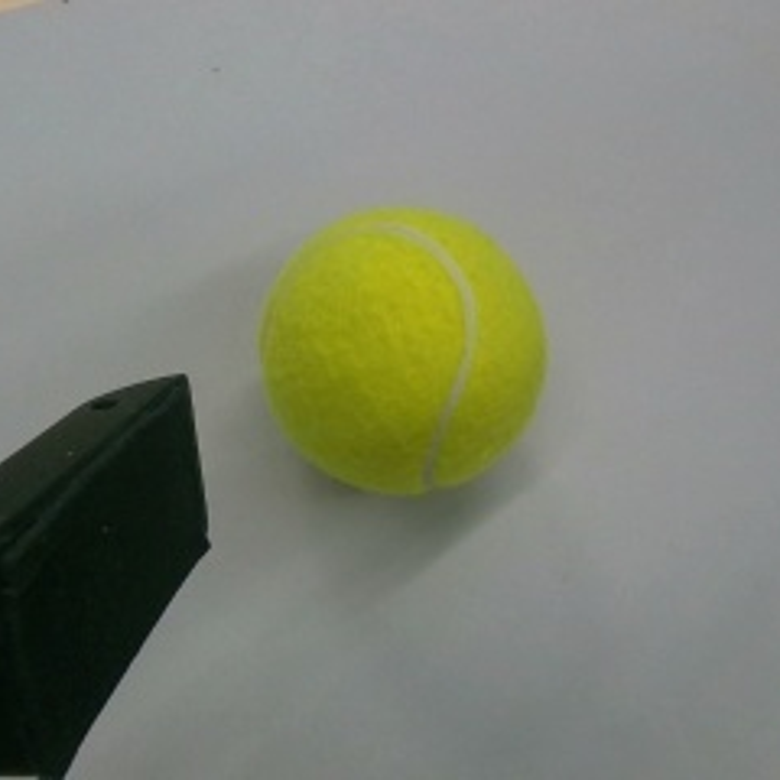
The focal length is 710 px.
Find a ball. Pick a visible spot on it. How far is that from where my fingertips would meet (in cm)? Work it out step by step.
Where the fingertips would meet: pixel (535, 430), depth ≈ 11.2 cm
Ball: pixel (404, 349), depth ≈ 13.8 cm
Ahead = object depth - fingertip depth = 13.8 - 11.2 = 2.6 cm
Right of the fingertips ≈ -2.3 cm
Down from the fingertips ≈ -1.4 cm
Total distance = sqrt(ahead^2 + right^2 + down^2) = sqrt(2.6^2 + (-2.3)^2 + (-1.4)^2) = 3.7 cm
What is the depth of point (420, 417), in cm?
14.1
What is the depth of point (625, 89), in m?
0.290
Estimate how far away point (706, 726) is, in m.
0.178
